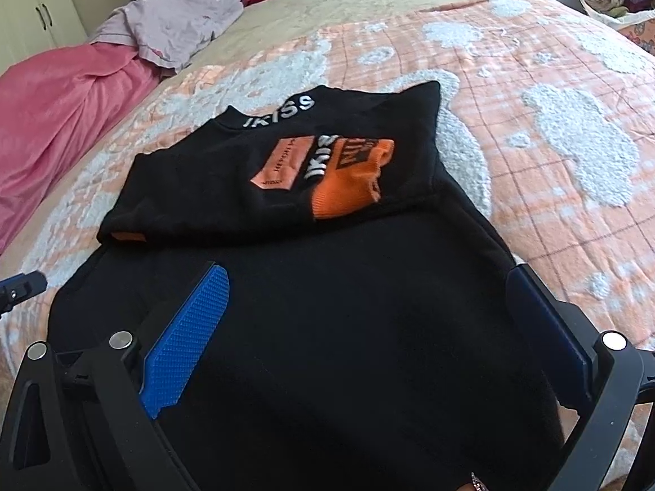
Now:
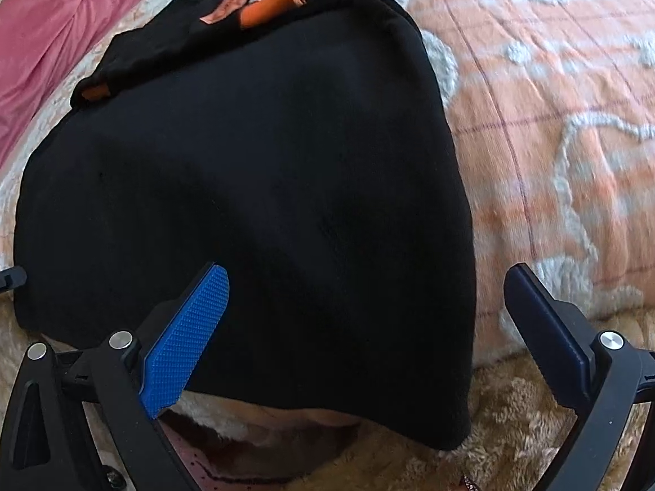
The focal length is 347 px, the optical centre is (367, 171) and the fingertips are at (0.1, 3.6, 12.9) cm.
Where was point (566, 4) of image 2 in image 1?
[629, 204]
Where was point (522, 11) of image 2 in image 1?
[597, 224]
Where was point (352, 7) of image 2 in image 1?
[438, 215]
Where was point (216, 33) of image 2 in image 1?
[284, 221]
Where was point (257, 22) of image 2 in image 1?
[331, 215]
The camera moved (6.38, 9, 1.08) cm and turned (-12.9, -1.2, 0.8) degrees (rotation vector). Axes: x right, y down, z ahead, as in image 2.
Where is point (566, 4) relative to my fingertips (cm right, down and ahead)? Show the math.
In image 1: (629, 204)
Lens distortion: too large to triangulate
Estimated depth ≈ 18.5 cm
Right of the camera ≈ 13.4 cm
Down from the camera ≈ -11.2 cm
Offset = (right, down, depth) - fingertips = (13.4, -11.2, 18.5) - (0.1, 3.6, 12.9) = (13.3, -14.8, 5.6) cm
Between the fingers? no
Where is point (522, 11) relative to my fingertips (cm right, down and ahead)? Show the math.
In image 1: (597, 224)
Lens distortion: too large to triangulate
Estimated depth ≈ 18.6 cm
Right of the camera ≈ 9.8 cm
Down from the camera ≈ -10.1 cm
Offset = (right, down, depth) - fingertips = (9.8, -10.1, 18.6) - (0.1, 3.6, 12.9) = (9.7, -13.7, 5.7) cm
Between the fingers? no
